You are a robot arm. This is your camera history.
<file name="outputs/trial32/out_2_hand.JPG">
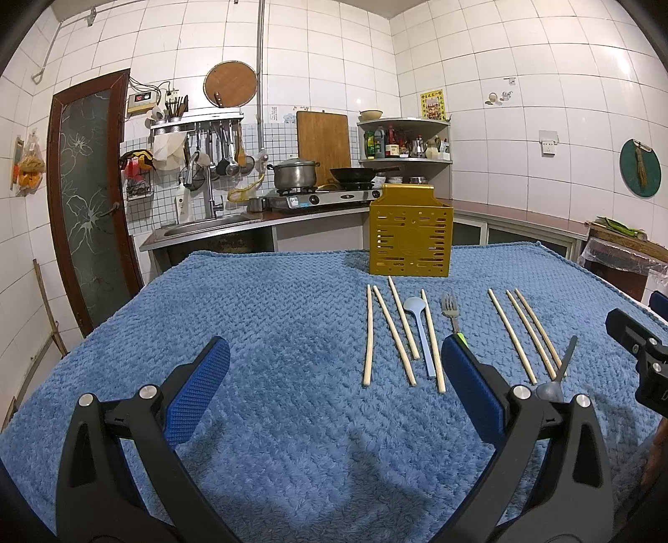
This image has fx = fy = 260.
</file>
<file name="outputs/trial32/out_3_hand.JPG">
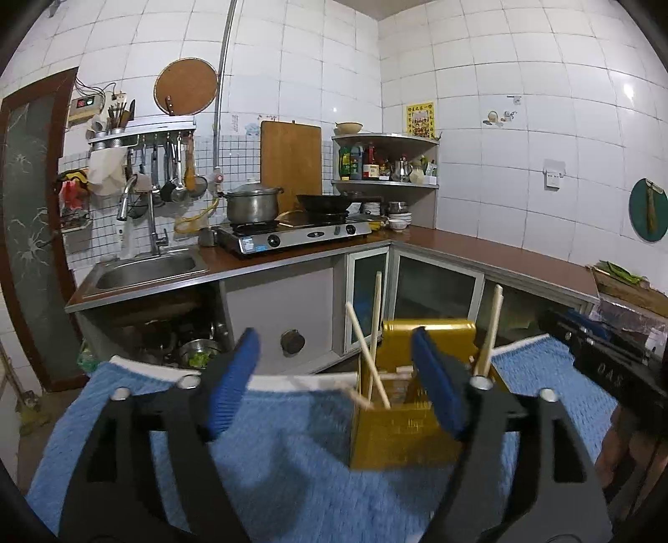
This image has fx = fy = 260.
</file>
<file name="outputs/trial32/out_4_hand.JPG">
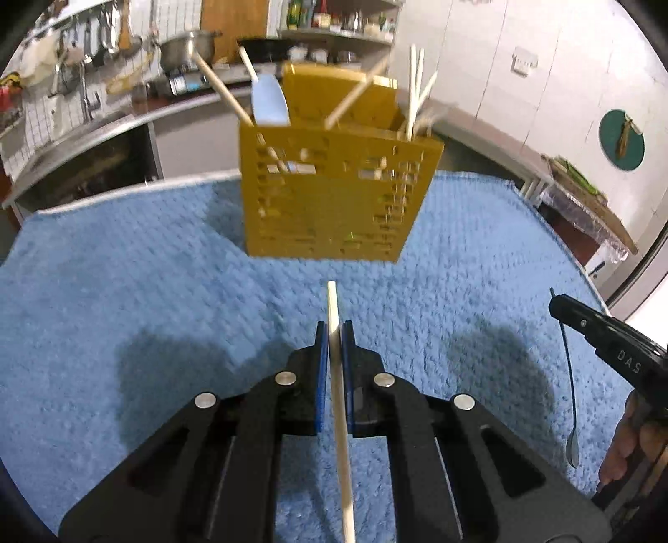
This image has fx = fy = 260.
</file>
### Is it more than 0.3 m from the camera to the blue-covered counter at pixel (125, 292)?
No.

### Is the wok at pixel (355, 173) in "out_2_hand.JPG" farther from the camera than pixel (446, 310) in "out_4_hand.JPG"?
Yes.

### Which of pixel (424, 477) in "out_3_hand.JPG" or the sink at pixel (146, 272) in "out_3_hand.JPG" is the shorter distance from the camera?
Pixel (424, 477) in "out_3_hand.JPG".

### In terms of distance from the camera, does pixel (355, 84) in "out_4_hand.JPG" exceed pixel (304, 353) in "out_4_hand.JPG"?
Yes.

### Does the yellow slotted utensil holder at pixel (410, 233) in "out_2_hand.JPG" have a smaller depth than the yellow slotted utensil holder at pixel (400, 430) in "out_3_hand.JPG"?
No.

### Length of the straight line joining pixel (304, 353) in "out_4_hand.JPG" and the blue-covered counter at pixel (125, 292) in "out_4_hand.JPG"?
0.20 m.

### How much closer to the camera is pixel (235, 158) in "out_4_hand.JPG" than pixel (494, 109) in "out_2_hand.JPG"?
0.28 m.

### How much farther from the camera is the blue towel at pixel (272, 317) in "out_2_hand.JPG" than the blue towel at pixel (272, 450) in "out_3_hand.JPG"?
0.09 m.

